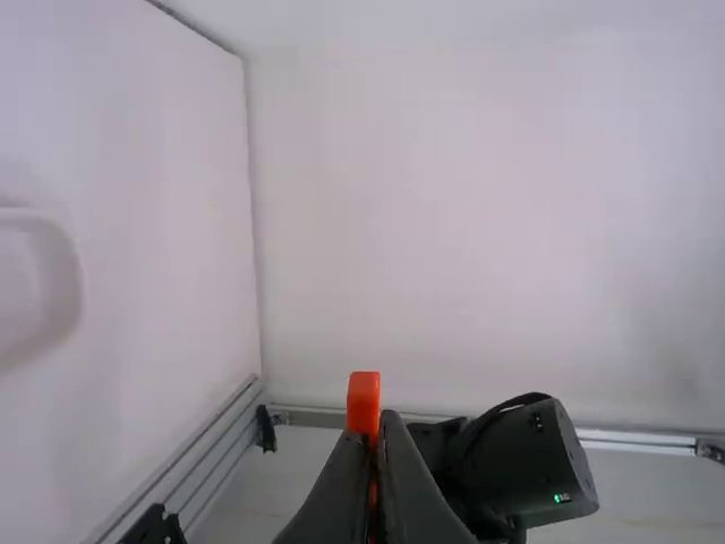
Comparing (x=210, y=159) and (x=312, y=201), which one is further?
(x=312, y=201)

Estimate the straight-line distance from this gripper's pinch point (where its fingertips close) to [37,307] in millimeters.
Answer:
492

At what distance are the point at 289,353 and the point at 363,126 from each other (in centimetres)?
52.5

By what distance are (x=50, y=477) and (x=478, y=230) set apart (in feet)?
2.546

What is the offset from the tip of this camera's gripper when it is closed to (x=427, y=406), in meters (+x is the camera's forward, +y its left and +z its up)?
(0.893, -0.123, -0.256)

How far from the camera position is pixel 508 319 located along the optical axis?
36.51 inches

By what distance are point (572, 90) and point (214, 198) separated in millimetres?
701

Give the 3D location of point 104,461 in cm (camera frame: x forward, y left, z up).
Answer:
(54.9, 33.5, -23.2)

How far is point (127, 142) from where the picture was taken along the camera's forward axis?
579mm

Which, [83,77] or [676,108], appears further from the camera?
[676,108]

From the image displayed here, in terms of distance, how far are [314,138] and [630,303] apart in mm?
726

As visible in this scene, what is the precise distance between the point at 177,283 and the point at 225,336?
0.193m

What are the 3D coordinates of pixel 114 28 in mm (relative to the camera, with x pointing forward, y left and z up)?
(555, 326, 313)

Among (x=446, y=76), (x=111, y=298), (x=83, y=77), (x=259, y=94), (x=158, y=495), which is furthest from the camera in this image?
(x=259, y=94)

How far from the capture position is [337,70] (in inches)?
35.21

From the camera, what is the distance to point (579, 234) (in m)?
0.874

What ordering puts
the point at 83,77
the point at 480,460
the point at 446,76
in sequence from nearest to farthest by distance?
1. the point at 480,460
2. the point at 83,77
3. the point at 446,76

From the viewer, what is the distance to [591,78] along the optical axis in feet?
2.693

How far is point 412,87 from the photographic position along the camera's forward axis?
2.873ft

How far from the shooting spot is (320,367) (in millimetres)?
1011

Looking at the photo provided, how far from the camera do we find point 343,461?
71 mm

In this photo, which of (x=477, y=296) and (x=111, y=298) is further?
(x=477, y=296)

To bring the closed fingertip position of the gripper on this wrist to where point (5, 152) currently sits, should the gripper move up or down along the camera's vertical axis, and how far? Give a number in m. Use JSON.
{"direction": "up", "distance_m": 0.152}

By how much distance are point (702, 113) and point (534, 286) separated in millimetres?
431

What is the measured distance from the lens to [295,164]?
3.093 ft

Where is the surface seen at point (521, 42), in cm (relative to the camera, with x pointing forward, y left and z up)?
(82.9, -28.2, 44.2)

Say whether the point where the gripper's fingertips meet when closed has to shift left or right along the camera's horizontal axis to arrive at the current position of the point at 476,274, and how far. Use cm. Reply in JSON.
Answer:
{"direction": "right", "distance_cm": 21.6}
